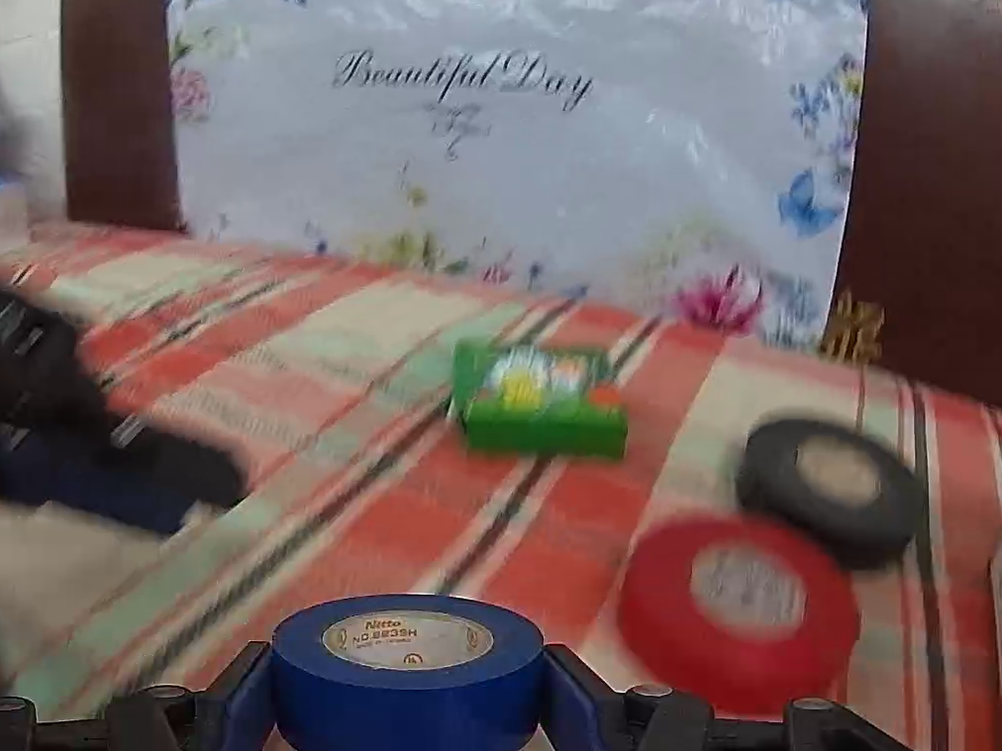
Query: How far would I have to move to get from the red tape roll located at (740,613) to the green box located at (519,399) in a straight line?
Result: 0.115 m
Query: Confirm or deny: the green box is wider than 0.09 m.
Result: No
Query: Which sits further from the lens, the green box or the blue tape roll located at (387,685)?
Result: The green box
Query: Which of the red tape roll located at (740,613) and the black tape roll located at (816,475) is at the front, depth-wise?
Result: The red tape roll
